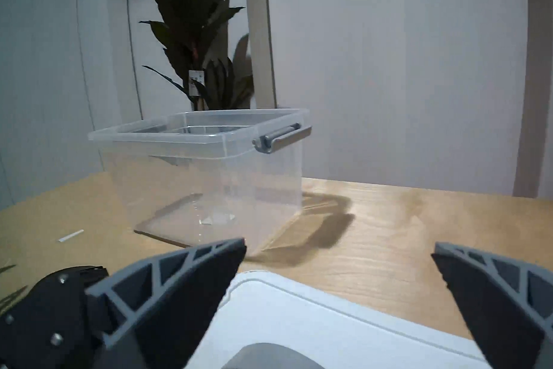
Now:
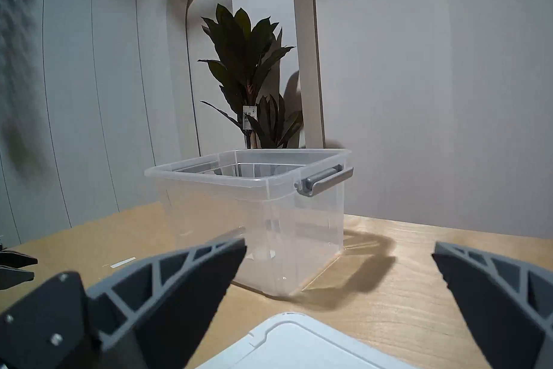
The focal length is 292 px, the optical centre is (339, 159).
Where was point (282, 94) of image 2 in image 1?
[231, 58]
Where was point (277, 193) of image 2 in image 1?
[234, 151]
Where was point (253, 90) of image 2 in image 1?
[199, 54]
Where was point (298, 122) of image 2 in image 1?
[248, 87]
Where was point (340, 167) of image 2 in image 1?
[297, 125]
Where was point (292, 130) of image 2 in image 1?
[242, 96]
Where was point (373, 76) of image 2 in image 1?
[327, 41]
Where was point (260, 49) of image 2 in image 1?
[207, 9]
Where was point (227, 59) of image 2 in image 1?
[171, 20]
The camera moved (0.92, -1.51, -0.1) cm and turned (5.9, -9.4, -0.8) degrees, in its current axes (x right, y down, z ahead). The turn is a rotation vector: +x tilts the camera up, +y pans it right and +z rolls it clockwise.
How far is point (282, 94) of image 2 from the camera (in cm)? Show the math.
Same point in image 1: (231, 58)
Lens distortion: small
With the camera's turn undone = (231, 58) rotated by (-5.9, 9.4, 0.8) degrees = (286, 93)
Parallax in x = 286 - 282 = 4 px, too small to triangulate
Depth by eye ≈ 169.2 cm
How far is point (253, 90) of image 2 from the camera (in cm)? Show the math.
Same point in image 1: (199, 54)
Lens distortion: small
With the camera's turn undone = (199, 54) rotated by (-5.9, 9.4, 0.8) degrees = (258, 91)
Parallax in x = 258 - 253 = 5 px, too small to triangulate
Depth by eye ≈ 158.5 cm
